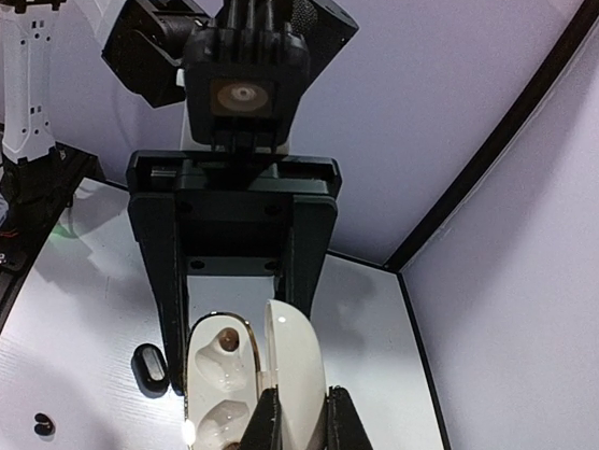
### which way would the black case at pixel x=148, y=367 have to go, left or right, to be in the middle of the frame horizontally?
right

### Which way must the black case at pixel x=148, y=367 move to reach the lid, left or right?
right

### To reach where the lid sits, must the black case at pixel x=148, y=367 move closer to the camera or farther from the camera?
closer

